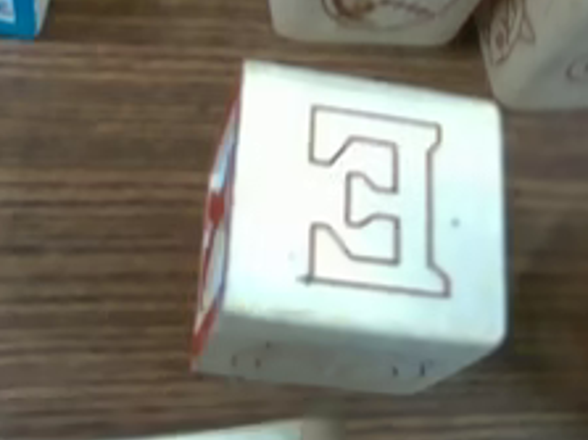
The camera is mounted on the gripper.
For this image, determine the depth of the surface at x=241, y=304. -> 89mm
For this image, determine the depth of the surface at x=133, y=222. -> 120mm
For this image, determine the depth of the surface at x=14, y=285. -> 113mm
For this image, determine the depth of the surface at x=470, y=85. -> 142mm
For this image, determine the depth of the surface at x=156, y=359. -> 114mm
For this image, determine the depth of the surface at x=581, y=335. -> 130mm
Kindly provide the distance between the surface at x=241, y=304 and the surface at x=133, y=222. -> 36mm
